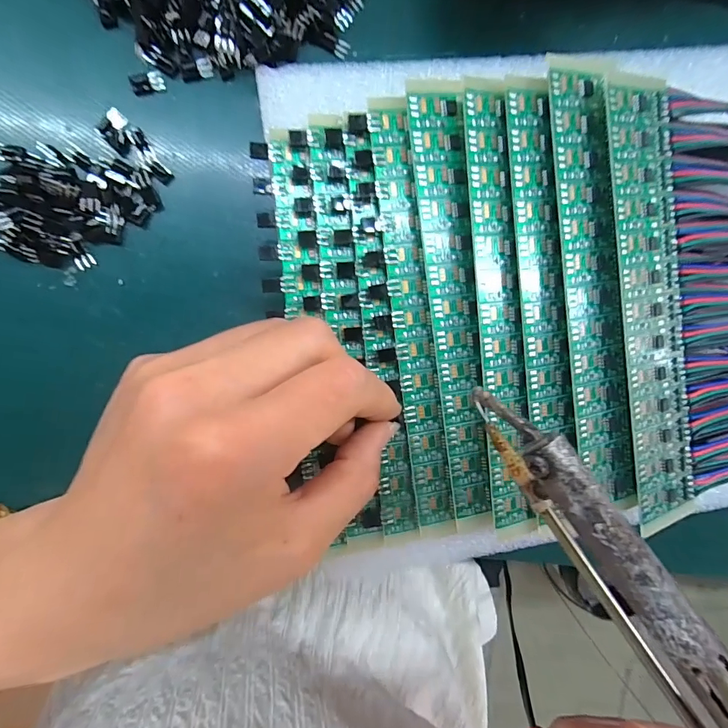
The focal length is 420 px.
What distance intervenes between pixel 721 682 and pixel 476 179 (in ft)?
0.51

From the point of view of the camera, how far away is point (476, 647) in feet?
1.12

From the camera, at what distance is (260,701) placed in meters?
0.21

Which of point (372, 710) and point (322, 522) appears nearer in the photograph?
point (322, 522)

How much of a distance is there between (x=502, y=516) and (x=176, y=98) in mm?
204

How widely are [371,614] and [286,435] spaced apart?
0.871 ft

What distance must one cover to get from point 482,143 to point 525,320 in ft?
0.21

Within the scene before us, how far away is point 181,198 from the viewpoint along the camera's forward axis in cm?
16.6

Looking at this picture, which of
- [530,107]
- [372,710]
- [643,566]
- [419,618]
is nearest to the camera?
[643,566]

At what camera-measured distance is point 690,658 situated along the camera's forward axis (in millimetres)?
103

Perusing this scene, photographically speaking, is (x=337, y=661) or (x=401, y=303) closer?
(x=401, y=303)

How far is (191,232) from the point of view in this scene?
168 millimetres

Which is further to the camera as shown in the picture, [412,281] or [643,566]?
[412,281]

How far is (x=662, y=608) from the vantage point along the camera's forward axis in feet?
0.34

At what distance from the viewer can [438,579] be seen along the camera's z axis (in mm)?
359

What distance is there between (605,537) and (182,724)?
20.4 centimetres

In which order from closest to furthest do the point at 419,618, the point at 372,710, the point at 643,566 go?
the point at 643,566, the point at 372,710, the point at 419,618

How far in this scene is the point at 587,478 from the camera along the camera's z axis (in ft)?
0.37

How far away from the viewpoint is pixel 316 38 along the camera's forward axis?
16.5 cm

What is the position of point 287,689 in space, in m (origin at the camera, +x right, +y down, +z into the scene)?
(-0.039, 0.168, 0.214)

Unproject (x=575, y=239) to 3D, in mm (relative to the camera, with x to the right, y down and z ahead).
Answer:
(75, -44, 148)

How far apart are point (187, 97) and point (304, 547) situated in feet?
0.56

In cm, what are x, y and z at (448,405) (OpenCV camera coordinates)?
(3.2, 1.6, 15.7)
